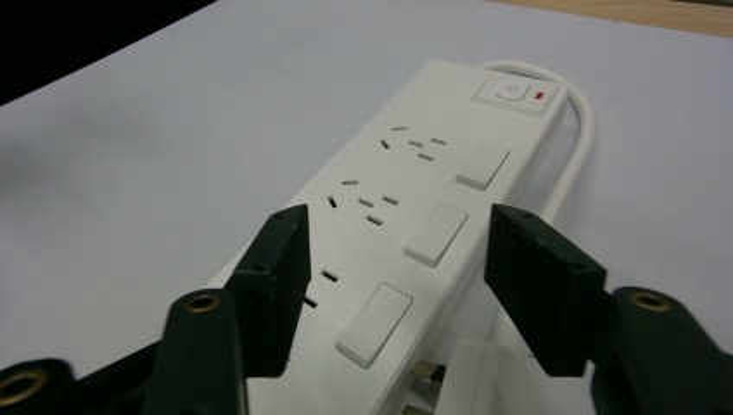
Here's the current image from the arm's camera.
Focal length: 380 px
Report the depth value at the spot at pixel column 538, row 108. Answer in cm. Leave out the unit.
18.8

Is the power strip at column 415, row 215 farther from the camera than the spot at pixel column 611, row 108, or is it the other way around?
spot at pixel column 611, row 108

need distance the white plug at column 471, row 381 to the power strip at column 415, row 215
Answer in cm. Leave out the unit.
7.0

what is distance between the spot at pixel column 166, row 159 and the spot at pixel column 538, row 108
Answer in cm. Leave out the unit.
23.3

